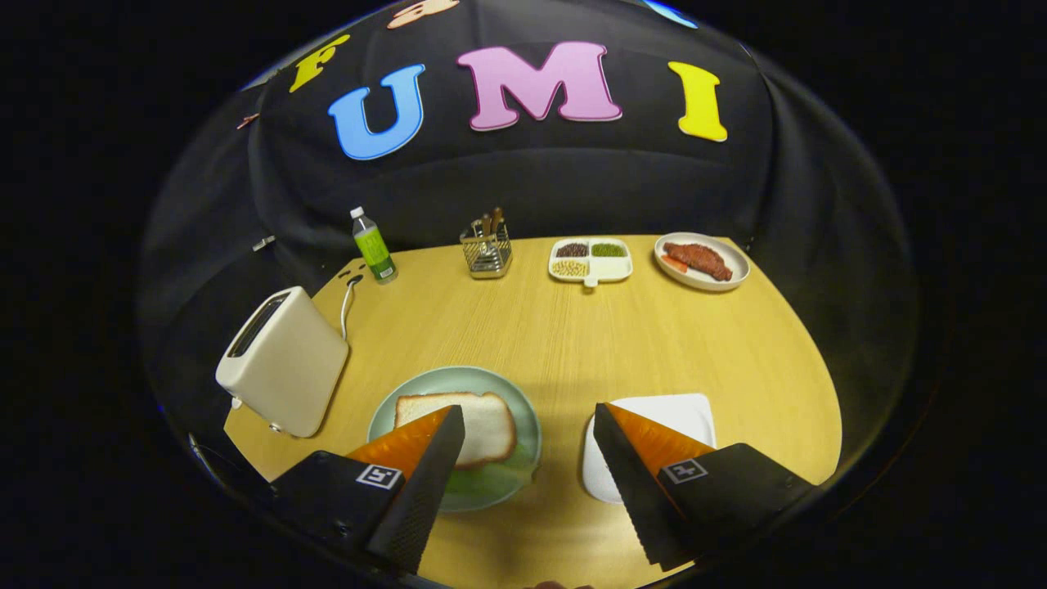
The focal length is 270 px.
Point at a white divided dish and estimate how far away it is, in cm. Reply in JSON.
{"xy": [608, 268], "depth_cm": 47.2}
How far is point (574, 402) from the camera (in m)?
0.286
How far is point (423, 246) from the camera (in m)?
0.751
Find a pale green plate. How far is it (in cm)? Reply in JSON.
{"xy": [481, 487], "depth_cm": 19.2}
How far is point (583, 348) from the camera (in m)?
0.353
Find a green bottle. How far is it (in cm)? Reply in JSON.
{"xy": [365, 230], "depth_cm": 50.7}
